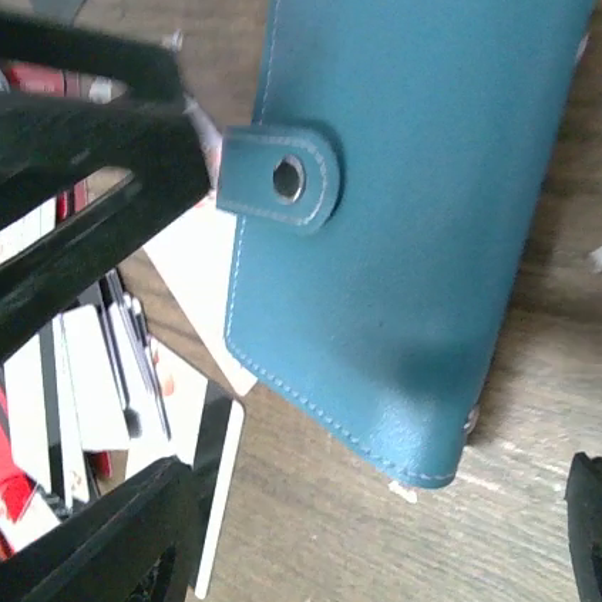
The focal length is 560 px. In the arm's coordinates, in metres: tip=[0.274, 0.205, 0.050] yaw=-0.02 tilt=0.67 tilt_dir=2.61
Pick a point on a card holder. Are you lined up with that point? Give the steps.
Card holder: at (383, 177)
Going straight down, the gripper lands at: (439, 451)
Offset right in the image ~ -0.012 m
Offset up in the image ~ 0.055 m
Image right, in the arm's axes = (cos(yaw), sin(yaw)) = (cos(-0.02), sin(-0.02)) = (1.000, -0.020)
Image up, in the arm's axes = (-sin(yaw), cos(yaw)) = (0.020, 1.000)
Move = offset right * image right + offset up * image up = -0.012 * (1.000, -0.020) + 0.055 * (0.020, 1.000) = (-0.011, 0.055) m
Target = tip + move = (0.274, 0.205) + (-0.011, 0.055) = (0.263, 0.260) m
Length of the move = sqrt((-0.011)**2 + 0.055**2) = 0.056 m
Lined up (within 0.02 m)? 0.056 >= 0.02, so no
